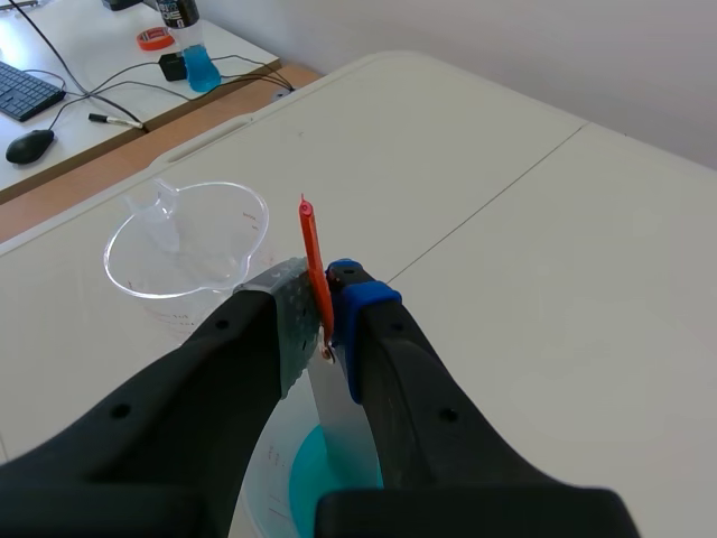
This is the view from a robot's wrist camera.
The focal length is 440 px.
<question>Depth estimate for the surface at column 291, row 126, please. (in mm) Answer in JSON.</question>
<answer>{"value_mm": 464}</answer>
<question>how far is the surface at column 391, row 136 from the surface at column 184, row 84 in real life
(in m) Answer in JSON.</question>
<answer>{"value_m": 0.724}</answer>
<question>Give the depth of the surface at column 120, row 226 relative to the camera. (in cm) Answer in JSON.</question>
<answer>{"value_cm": 26.1}</answer>
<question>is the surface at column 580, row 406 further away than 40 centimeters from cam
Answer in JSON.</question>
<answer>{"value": false}</answer>
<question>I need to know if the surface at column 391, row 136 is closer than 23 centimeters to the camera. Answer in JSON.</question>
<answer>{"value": false}</answer>
